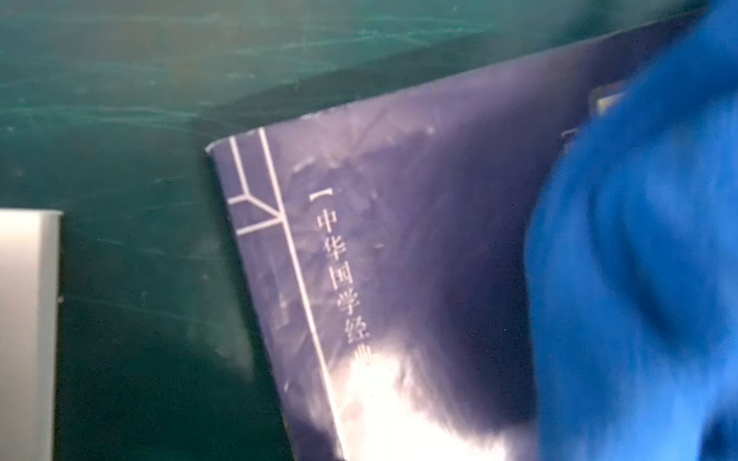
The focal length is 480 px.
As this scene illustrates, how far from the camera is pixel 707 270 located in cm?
8.3

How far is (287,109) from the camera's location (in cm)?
9.1

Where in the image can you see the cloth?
(719,255)

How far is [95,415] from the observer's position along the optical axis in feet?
0.281

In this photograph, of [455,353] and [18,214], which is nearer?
[18,214]

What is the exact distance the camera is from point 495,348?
108 millimetres

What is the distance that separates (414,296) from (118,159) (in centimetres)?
6.2

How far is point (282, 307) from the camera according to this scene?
9.0 centimetres

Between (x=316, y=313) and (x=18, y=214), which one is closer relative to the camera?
(x=18, y=214)

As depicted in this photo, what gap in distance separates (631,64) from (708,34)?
0.65 inches

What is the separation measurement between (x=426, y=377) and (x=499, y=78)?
60mm

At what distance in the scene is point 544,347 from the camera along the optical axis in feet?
0.307

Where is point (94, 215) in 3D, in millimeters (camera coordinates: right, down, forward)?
(-48, -3, 81)

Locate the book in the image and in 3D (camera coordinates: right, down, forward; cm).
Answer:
(422,255), at (1.0, 0.4, 10.0)

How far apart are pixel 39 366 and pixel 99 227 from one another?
2.2 centimetres

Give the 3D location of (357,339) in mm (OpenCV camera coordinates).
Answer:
(-3, 19, 96)

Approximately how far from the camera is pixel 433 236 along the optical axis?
0.330 feet

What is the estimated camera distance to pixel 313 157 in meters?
0.089
